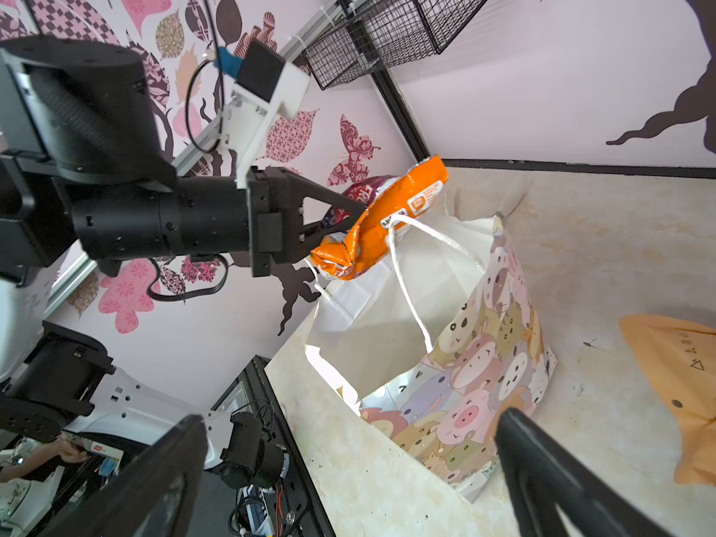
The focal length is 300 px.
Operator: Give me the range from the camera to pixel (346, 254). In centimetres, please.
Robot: 23.2
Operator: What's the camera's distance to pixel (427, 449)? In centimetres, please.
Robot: 28.7
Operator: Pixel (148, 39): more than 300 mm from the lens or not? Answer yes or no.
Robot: Yes.
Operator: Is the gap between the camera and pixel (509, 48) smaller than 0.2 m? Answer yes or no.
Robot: No.
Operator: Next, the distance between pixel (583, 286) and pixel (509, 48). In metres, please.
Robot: 0.410
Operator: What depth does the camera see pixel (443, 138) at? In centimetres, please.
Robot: 82.2
